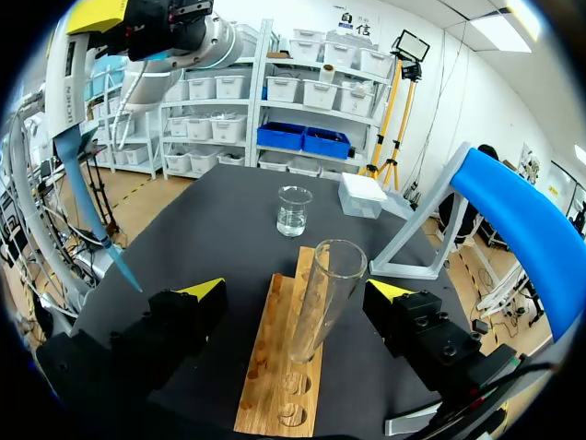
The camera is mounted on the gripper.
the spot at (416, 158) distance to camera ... 2014 millimetres.
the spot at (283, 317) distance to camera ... 227 millimetres.
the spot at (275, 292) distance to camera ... 261 millimetres.
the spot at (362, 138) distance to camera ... 2030 millimetres.
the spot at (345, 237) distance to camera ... 409 millimetres.
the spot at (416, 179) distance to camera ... 2172 millimetres.
